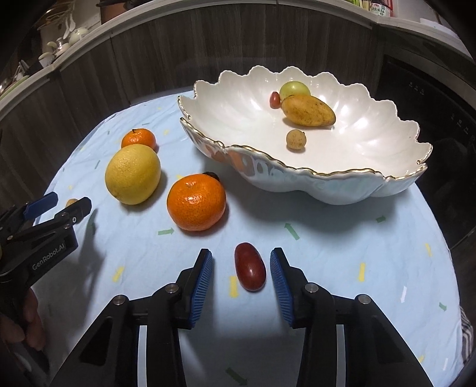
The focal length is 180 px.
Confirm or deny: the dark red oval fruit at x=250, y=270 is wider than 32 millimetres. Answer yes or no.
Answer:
no
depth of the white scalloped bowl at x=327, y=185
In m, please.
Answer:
0.09 metres
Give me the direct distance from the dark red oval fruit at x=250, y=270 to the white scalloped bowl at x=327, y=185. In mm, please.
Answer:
68 millimetres
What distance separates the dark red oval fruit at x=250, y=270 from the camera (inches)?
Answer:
4 inches
